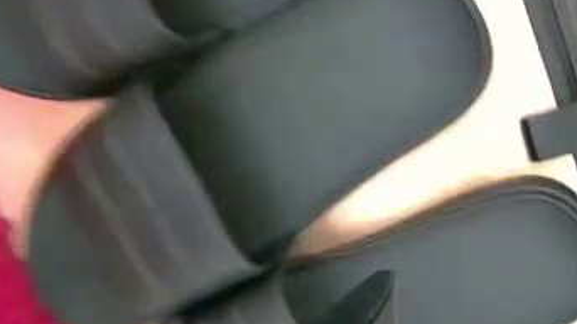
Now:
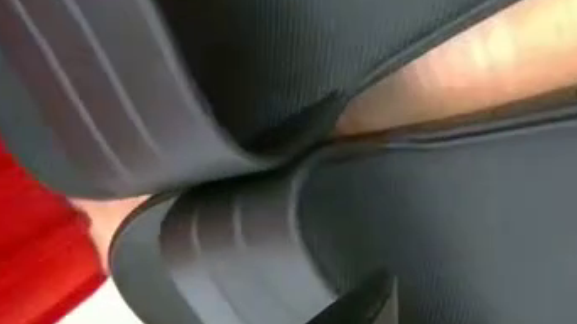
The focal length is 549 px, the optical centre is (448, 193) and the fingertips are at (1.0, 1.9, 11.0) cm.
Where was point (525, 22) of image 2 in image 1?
[389, 180]
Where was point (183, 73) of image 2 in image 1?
[215, 221]
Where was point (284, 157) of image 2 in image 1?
[267, 268]
